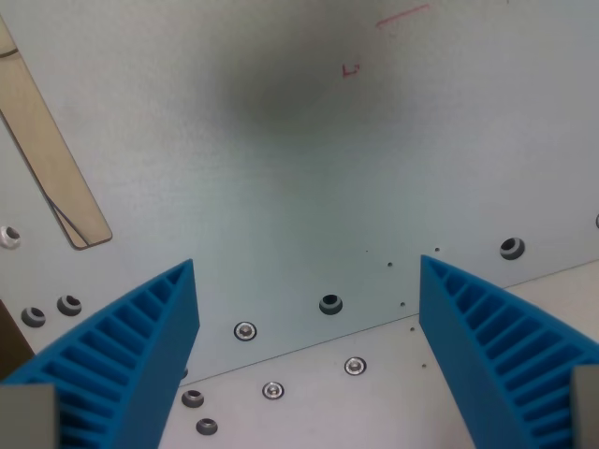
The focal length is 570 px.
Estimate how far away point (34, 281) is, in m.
0.43
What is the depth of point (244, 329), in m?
0.45
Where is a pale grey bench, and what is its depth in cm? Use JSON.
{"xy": [309, 178], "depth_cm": 39.7}
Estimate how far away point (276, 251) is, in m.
0.42
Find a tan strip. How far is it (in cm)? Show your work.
Location: (47, 159)
Opposite edges: (18, 146), (56, 127)
Size in pixels = √((56 − 18)² + (146 − 127)²) = 42 px
True size ≈ 3.0 cm
Distance = focal length × true size / size in pixels = 570 × 3.0 / 42 = 40.7 cm
